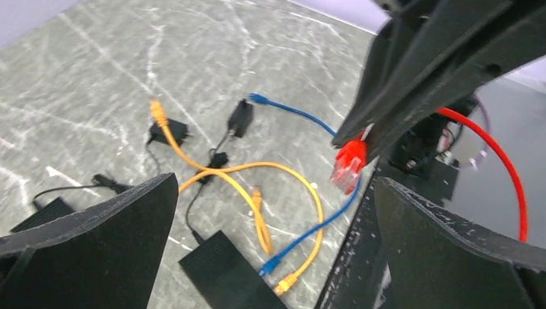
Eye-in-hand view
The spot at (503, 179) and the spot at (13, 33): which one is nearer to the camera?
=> the spot at (503, 179)
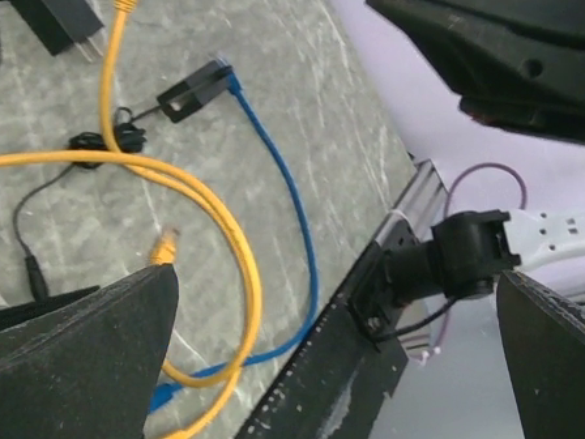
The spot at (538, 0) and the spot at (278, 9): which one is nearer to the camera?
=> the spot at (538, 0)
